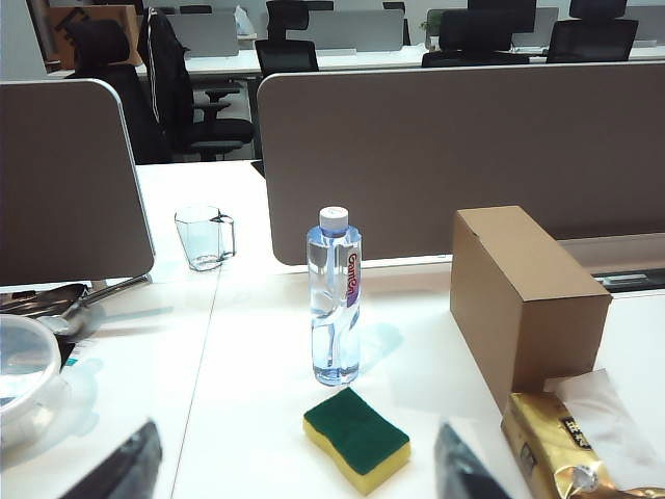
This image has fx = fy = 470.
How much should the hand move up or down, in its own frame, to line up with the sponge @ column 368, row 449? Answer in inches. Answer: The up/down offset of the sponge @ column 368, row 449 from the tool axis, in gripper coordinates, is 13.3 in down.
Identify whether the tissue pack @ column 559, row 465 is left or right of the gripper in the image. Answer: Right!
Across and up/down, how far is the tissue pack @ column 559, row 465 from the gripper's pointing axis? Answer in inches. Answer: The gripper should go 8.2 in to the right and 12.0 in down.
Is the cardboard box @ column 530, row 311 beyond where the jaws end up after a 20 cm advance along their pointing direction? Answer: yes
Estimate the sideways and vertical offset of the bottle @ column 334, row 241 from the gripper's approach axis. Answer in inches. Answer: The alignment correction needed for the bottle @ column 334, row 241 in the end effector's frame is 0.1 in to the left and 6.4 in down.
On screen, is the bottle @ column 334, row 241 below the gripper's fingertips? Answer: No.
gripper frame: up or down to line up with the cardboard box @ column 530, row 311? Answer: The gripper should go down.
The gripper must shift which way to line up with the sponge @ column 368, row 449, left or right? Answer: Right, as far as I can tell.
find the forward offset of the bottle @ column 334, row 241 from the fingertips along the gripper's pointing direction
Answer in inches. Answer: Approximately 15.6 in.
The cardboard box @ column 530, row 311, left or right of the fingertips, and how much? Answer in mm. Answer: I'd say 196 mm to the right.
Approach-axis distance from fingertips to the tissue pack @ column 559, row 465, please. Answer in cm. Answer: I'd say 22.3 cm.
